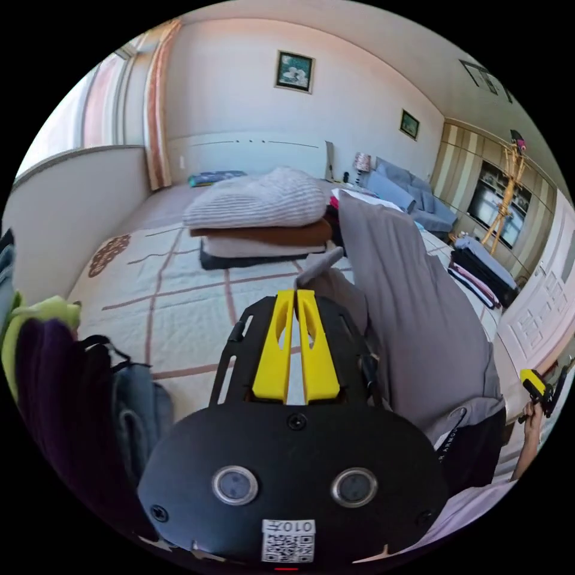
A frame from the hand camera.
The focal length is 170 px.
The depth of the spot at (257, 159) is 1.76 m.
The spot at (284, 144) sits 1.73 m from the camera.
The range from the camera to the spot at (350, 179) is 2.39 m.
